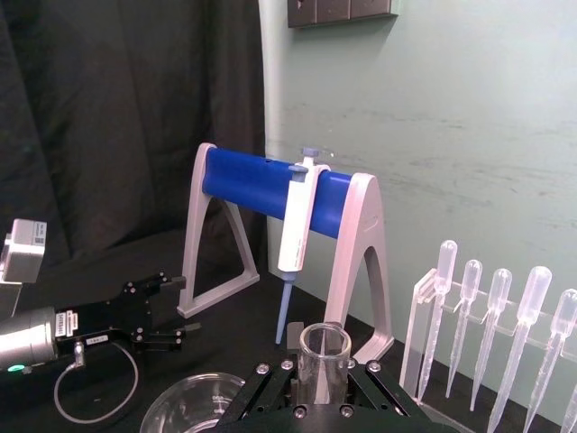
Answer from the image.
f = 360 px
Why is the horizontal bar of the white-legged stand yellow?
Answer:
It isn't yellow; it's blue.
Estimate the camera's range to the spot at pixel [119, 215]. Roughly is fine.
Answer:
Somewhere near 33 inches.
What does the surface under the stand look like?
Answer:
A black tabletop.
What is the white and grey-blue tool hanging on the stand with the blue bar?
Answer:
It is a pipette.
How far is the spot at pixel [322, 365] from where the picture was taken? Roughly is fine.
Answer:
The spot at pixel [322, 365] sits about 5 inches away.
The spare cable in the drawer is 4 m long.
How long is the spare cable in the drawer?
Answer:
4 m.
